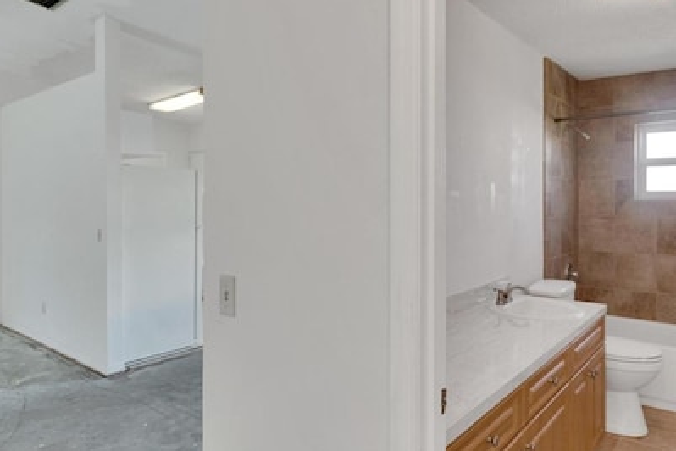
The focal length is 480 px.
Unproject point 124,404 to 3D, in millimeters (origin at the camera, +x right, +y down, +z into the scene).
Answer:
(-1383, 1157, 3434)

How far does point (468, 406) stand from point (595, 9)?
2.20 m

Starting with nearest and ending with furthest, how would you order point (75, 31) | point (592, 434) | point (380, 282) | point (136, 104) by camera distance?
1. point (380, 282)
2. point (592, 434)
3. point (75, 31)
4. point (136, 104)

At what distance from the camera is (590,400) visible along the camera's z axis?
2344mm

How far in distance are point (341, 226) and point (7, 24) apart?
4.60 metres

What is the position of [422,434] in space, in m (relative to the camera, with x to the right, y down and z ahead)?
(0.18, 0.42, 1.02)

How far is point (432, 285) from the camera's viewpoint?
1003 millimetres

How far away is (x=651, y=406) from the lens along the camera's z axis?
320 cm

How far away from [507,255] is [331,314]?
2.00 metres

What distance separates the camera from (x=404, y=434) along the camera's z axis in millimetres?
1016

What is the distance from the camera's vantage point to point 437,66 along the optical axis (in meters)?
0.97

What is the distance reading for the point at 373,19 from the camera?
1005 millimetres

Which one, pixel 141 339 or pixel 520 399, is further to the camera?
pixel 141 339

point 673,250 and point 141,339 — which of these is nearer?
point 673,250

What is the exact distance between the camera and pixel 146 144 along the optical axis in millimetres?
6898

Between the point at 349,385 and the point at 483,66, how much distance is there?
2.07m

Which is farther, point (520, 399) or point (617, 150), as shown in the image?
point (617, 150)

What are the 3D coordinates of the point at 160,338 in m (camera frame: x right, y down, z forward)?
(-1.51, 0.95, 4.43)

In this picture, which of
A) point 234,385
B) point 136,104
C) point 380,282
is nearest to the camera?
point 380,282

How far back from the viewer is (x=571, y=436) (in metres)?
2.09

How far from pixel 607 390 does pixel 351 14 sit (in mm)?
2845

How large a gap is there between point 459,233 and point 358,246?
1476 millimetres

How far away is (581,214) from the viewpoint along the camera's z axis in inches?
154
